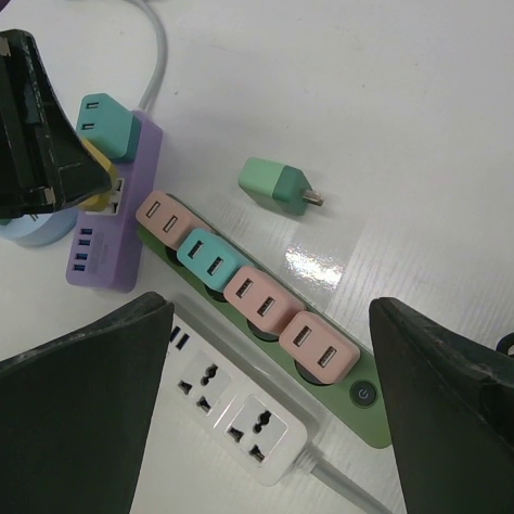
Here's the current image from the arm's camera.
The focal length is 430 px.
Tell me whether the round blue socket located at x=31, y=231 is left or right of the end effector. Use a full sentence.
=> Aligning the TCP with the round blue socket located at x=31, y=231 requires a shift to the left.
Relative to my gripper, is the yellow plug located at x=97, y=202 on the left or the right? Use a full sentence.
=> Relative to my fingers, the yellow plug located at x=97, y=202 is on my left.
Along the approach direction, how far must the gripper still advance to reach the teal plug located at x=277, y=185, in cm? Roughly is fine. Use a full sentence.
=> To be level with the teal plug located at x=277, y=185, the gripper must still advance 15 centimeters.
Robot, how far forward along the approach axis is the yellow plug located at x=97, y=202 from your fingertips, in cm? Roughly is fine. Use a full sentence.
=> To be level with the yellow plug located at x=97, y=202, the gripper must still advance 16 centimeters.
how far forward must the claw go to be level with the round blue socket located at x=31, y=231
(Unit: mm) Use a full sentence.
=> Only counting the approach direction, the round blue socket located at x=31, y=231 is forward of the fingertip plane by 175 millimeters.
